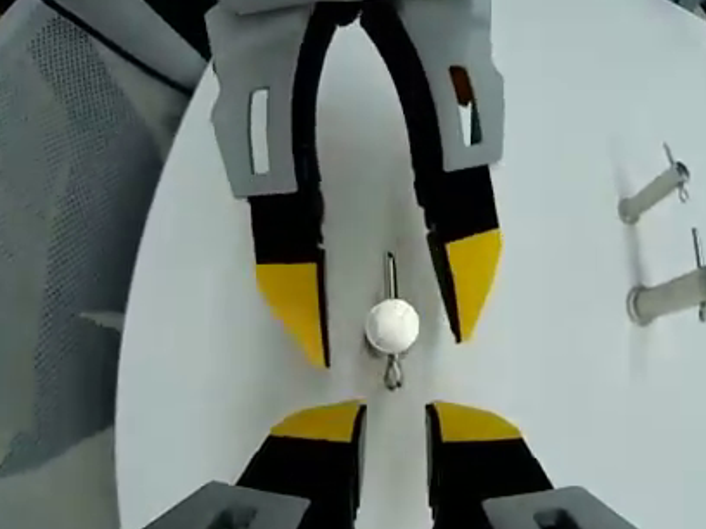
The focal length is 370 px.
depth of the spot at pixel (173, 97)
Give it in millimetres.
249 millimetres

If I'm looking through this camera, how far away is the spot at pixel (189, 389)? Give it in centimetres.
18.7 centimetres

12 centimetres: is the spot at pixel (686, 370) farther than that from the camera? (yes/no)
Yes

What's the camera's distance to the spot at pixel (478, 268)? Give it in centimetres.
12.4 centimetres

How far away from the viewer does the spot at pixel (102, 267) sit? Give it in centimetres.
22.4 centimetres

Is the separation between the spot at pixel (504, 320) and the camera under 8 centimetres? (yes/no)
No

